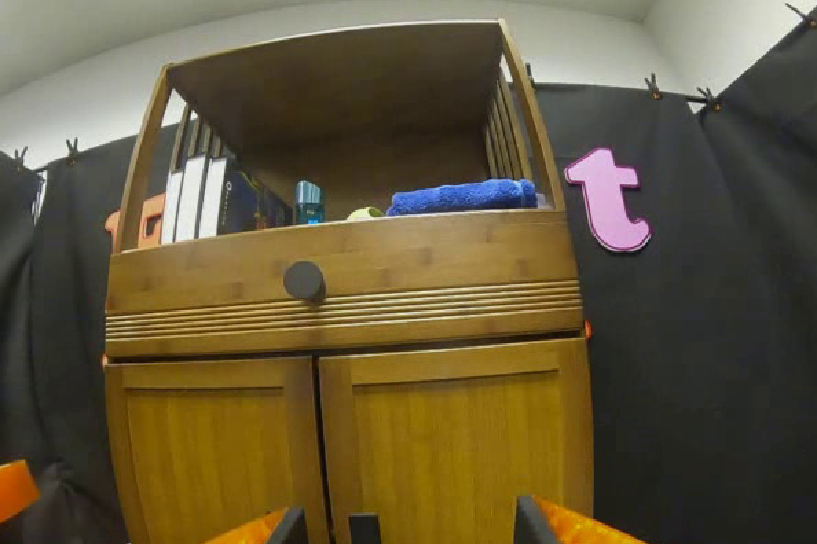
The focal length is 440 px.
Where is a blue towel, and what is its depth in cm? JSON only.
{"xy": [465, 197], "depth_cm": 50.7}
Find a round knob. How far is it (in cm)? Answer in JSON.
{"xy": [304, 280], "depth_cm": 43.0}
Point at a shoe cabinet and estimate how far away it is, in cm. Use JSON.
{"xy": [348, 364], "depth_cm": 44.6}
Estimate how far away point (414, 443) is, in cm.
43.1
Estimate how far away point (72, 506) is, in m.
0.83
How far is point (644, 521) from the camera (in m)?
0.79
